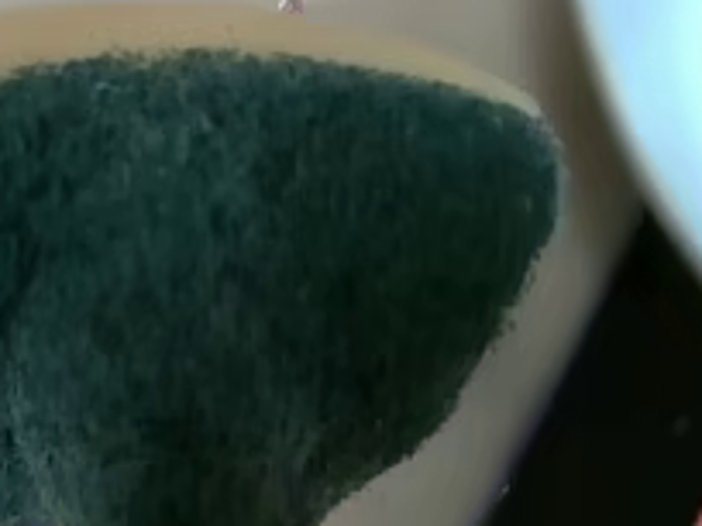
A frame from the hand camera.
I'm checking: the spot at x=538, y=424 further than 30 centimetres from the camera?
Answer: no
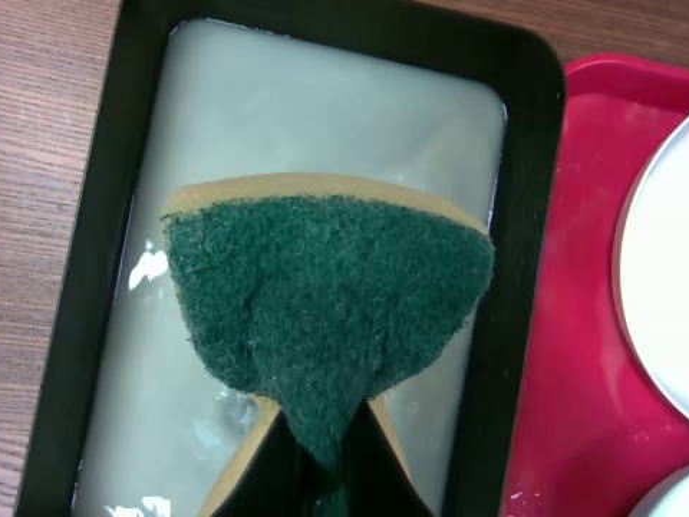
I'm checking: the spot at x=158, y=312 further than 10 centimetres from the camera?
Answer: yes
